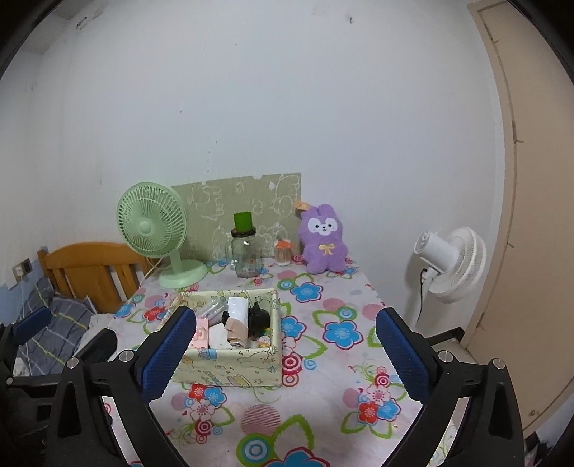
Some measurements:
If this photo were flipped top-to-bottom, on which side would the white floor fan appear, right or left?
right
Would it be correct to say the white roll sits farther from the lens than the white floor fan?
no
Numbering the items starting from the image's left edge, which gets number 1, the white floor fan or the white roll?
the white roll
